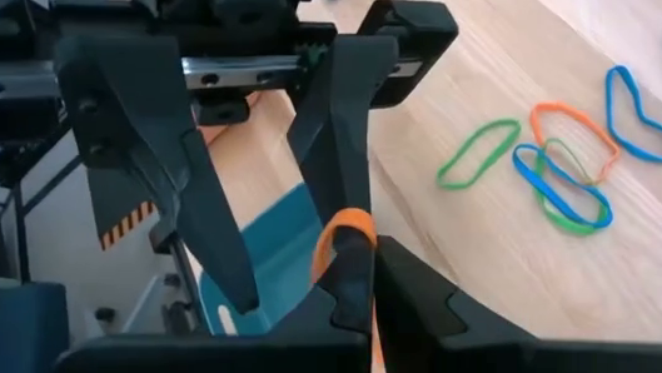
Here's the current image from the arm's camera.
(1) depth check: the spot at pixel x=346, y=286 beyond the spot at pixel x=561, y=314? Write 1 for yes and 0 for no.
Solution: 0
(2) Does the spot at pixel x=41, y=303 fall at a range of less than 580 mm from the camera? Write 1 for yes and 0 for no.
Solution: 0
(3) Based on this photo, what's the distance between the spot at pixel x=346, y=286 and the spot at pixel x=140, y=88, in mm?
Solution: 77
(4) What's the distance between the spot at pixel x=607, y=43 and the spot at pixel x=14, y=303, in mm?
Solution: 1346
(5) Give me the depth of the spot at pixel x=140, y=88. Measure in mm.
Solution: 108
